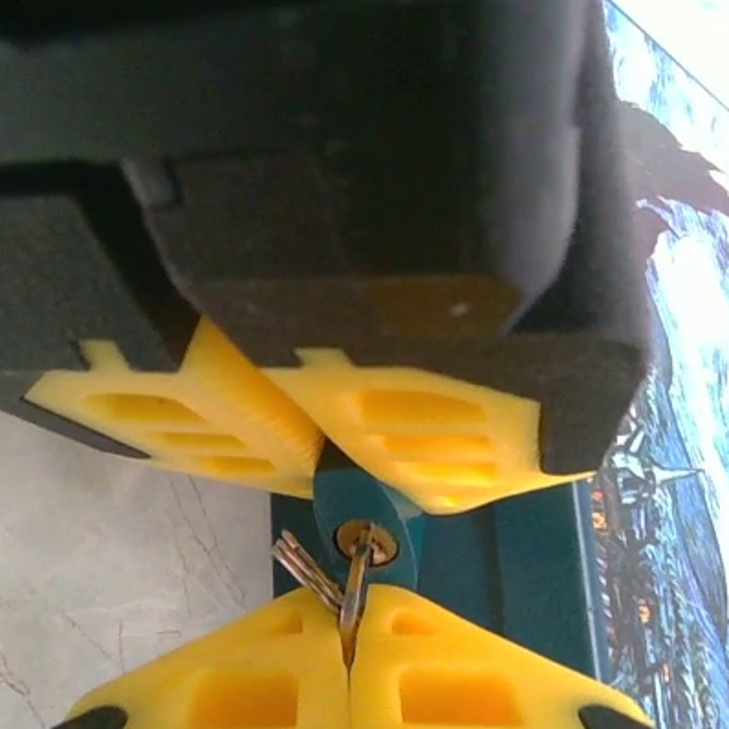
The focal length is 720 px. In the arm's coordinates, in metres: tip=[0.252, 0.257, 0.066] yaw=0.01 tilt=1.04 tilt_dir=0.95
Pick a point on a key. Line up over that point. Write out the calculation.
Key: pixel (354, 581)
Spot straight below the gripper: (134, 619)
Offset right in the image ≈ -0.007 m, ignoring height (the point only appears right of the landing spot because of the viewpoint)
Offset up in the image ≈ 0.006 m
Image right, in the arm's axes = (cos(yaw), sin(yaw)) = (cos(0.01), sin(0.01)) = (1.000, 0.010)
Image up, in the arm's axes = (-sin(yaw), cos(yaw)) = (-0.010, 1.000)
Move = offset right · image right + offset up · image up = -0.007 · (1.000, 0.010) + 0.006 · (-0.010, 1.000) = (-0.007, 0.006) m
Target = tip + move = (0.252, 0.257) + (-0.007, 0.006) = (0.245, 0.263) m
Length of the move = √((-0.007)² + 0.006²) = 0.009 m
Already lined up (within 0.02 m)? 0.009 < 0.02, so yes
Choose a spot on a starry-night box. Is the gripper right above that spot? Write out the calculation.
Starry-night box: pixel (696, 464)
Spot straight below the gripper: (134, 619)
Offset right in the image ≈ 0.067 m
Offset up in the image ≈ 0.026 m
Image right, in the arm's axes = (cos(yaw), sin(yaw)) = (cos(0.01), sin(0.01)) = (1.000, 0.010)
Image up, in the arm's axes = (-sin(yaw), cos(yaw)) = (-0.010, 1.000)
Move = offset right · image right + offset up · image up = 0.067 · (1.000, 0.010) + 0.026 · (-0.010, 1.000) = (0.067, 0.027) m
Target = tip + move = (0.252, 0.257) + (0.067, 0.027) = (0.319, 0.284) m
Length of the move = √(0.067² + 0.027²) = 0.072 m
Lined up (within 0.02 m)? 0.072 ≥ 0.02, so no
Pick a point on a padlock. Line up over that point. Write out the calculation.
Padlock: pixel (350, 510)
Spot straight below the gripper: (134, 619)
Offset right in the image ≈ -0.008 m, ignoring height (the point only appears right of the landing spot because of the viewpoint)
Offset up in the image ≈ 0.014 m
Image right, in the arm's axes = (cos(yaw), sin(yaw)) = (cos(0.01), sin(0.01)) = (1.000, 0.010)
Image up, in the arm's axes = (-sin(yaw), cos(yaw)) = (-0.010, 1.000)
Move = offset right · image right + offset up · image up = -0.008 · (1.000, 0.010) + 0.014 · (-0.010, 1.000) = (-0.008, 0.014) m
Target = tip + move = (0.252, 0.257) + (-0.008, 0.014) = (0.244, 0.271) m
Length of the move = √((-0.008)² + 0.014²) = 0.016 m
Already lined up (within 0.02 m)? 0.016 < 0.02, so yes
